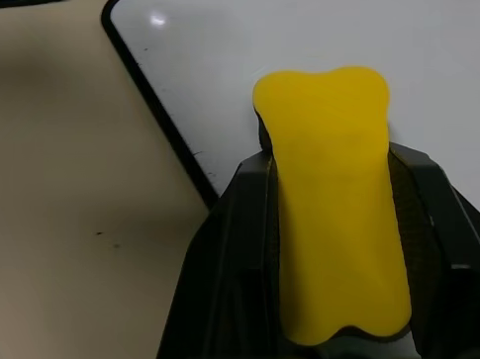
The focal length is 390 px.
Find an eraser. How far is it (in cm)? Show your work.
Pixel: (334, 196)
Opposite edges: (318, 72), (345, 327)
Size in pixels = sqrt((345 - 318)^2 + (327 - 72)^2) = 256 px
Real size ≈ 6.0 cm
Distance = focal length * real size / size in pixels = 390 * 6.0 / 256 = 9.1 cm
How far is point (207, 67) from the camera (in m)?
0.12
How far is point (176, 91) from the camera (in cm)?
11.8
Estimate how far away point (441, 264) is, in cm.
6.1
